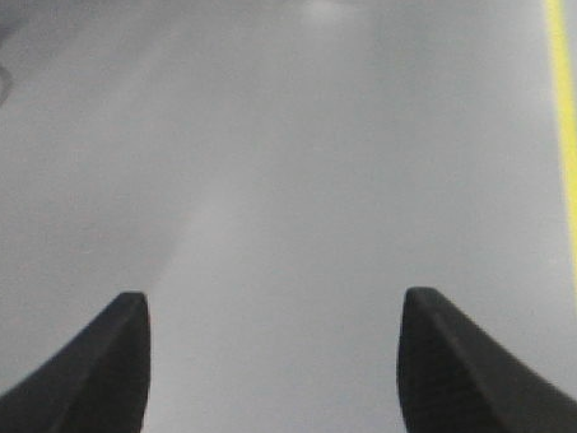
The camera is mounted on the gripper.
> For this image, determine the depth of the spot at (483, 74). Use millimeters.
2133 millimeters
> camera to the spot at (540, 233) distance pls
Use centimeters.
158.5 centimeters
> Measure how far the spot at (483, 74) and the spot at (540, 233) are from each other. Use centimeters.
76.0 centimeters
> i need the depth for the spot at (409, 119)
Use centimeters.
194.1 centimeters
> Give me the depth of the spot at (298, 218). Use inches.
63.8 inches
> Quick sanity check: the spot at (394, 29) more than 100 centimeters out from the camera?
yes
